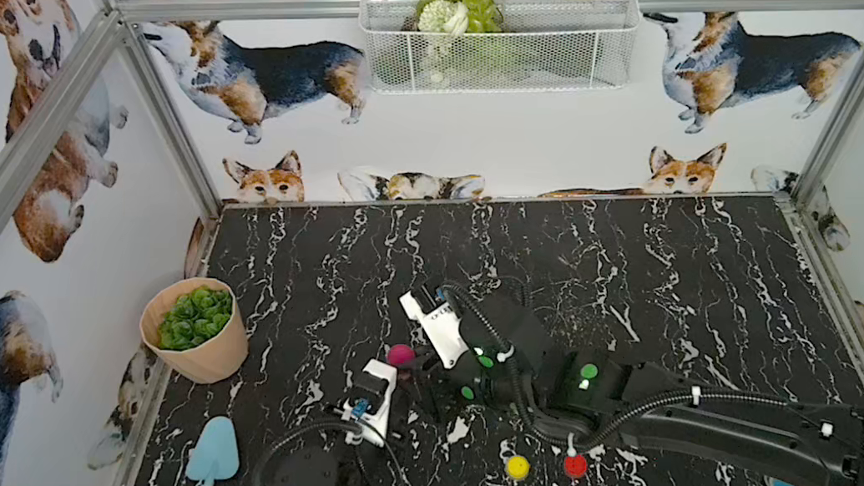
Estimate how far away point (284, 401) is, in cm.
97.1
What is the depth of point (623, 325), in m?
1.059
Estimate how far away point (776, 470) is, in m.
0.478
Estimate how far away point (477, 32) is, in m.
0.857
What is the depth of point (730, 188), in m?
1.289
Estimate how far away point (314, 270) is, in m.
1.139
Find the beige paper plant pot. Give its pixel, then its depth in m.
(207, 361), 0.905 m
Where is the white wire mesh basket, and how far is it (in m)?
(583, 34), 0.863 m
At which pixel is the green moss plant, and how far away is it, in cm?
(198, 314), 92.7 cm
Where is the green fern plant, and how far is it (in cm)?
(466, 0), 84.0 cm
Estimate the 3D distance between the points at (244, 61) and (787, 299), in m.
1.016
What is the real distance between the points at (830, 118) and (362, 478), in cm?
103.0
